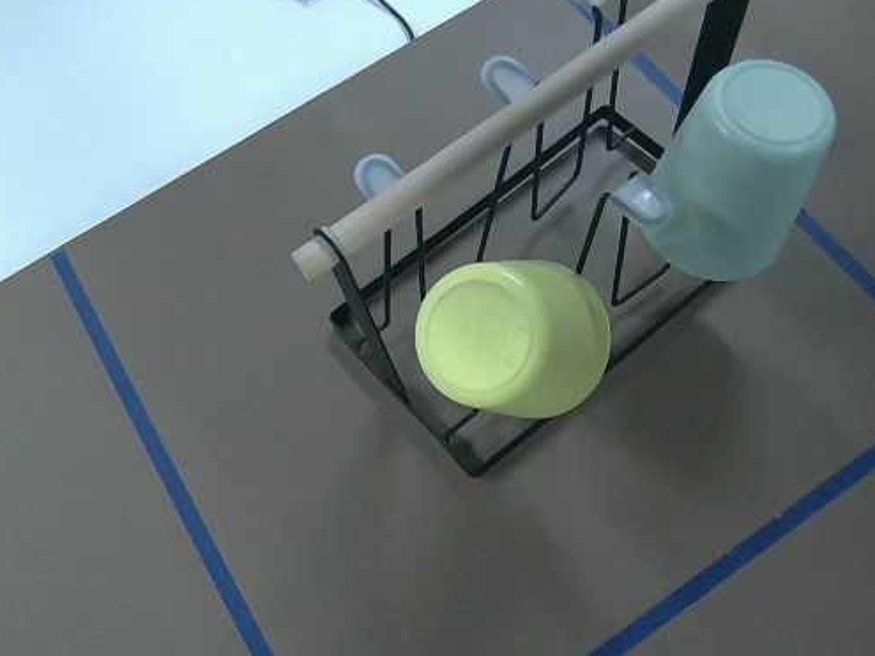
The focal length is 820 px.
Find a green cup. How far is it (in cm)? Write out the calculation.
Position in the image: (509, 335)
Opposite edges: (513, 262), (513, 414)
Size in pixels = 414 - 262 = 152 px
Physical size ≈ 6.3 cm
Distance from the camera = focal length * physical size / size in pixels = 820 * 6.3 / 152 = 34.0 cm
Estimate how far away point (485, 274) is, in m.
0.327
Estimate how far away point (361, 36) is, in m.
0.731
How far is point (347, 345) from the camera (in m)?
0.502
